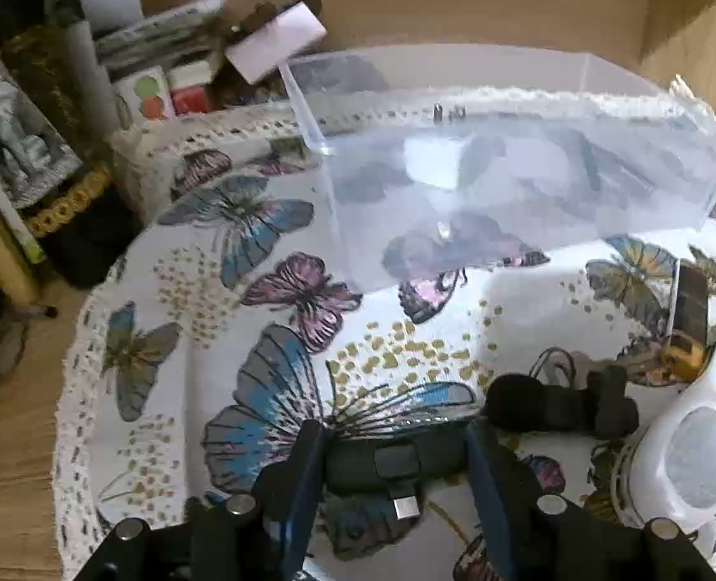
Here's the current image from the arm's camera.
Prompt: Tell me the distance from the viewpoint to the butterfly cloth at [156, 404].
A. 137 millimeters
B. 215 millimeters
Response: A

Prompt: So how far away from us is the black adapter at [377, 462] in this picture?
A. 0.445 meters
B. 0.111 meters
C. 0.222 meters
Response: B

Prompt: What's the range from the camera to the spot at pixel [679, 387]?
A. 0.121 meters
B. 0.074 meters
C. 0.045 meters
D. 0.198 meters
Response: A

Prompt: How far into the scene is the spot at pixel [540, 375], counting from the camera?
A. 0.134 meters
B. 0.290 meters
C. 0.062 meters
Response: A

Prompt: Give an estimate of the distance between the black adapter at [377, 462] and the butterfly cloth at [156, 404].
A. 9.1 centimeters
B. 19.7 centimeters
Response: A

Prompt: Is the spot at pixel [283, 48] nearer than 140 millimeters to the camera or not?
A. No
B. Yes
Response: A

